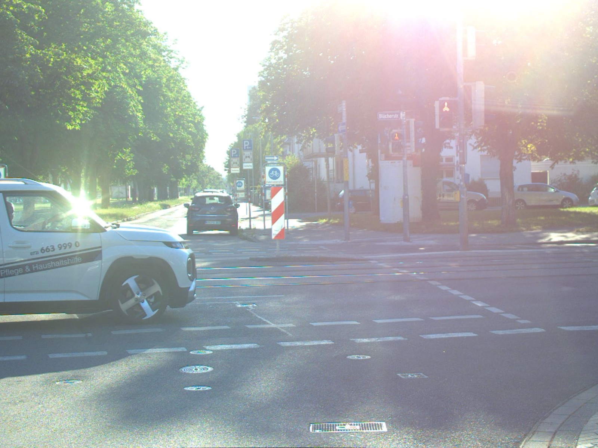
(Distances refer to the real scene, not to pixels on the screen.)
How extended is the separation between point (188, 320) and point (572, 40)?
2449cm

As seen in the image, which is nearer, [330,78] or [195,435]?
[195,435]

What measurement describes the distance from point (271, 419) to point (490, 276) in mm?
10682

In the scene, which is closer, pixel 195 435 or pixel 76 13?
pixel 195 435

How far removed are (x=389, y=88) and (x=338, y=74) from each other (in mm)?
8742

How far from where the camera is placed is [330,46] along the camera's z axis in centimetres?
4384

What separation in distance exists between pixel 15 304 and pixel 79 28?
33382 millimetres

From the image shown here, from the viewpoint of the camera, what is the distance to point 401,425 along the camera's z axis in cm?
827

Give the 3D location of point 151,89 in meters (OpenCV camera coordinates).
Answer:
(-9.23, -8.37, 79.75)

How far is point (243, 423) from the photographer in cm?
832

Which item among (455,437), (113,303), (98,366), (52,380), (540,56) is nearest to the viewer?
(455,437)

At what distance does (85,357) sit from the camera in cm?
1147

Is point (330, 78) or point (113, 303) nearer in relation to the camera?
point (113, 303)

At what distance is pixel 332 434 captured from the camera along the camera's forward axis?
8136mm

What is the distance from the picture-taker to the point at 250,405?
9088 millimetres

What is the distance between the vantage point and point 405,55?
3695cm

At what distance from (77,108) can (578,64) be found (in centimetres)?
2818

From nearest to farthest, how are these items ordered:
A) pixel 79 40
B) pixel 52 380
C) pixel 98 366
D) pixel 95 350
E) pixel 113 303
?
pixel 52 380 < pixel 98 366 < pixel 95 350 < pixel 113 303 < pixel 79 40

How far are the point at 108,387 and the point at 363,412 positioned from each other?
2.26 metres

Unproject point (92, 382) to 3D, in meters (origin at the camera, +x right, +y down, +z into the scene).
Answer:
(-1.64, 1.25, 10.11)

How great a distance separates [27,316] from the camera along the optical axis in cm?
1352

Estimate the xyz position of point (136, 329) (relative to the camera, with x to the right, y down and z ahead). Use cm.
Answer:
(-170, 109, 1339)

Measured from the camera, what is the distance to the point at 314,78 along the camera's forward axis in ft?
151
